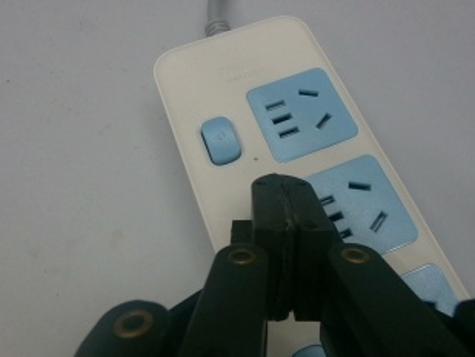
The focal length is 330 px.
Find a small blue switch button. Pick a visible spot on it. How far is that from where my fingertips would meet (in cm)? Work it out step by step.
Where the fingertips would meet: pixel (274, 210), depth ≈ 11.2 cm
Small blue switch button: pixel (219, 134), depth ≈ 12.3 cm
Ahead = object depth - fingertip depth = 12.3 - 11.2 = 1.1 cm
Right of the fingertips ≈ -2.0 cm
Down from the fingertips ≈ -2.7 cm
Total distance = √(ahead² + right² + down²) = √(1.1² + (-2.0)² + (-2.7)²) = 3.5 cm
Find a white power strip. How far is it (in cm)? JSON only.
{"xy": [266, 119], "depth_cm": 12.7}
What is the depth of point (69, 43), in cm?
18.0
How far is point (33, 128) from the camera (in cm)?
16.1
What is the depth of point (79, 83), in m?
0.17
